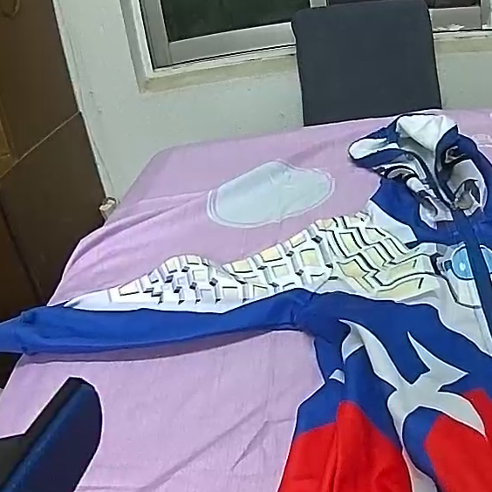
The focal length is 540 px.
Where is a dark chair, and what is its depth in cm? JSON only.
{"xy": [366, 60], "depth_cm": 144.0}
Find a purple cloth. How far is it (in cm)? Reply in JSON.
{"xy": [179, 474], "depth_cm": 32.9}
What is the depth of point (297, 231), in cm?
60.2
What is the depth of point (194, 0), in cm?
155.4
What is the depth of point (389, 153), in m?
0.68
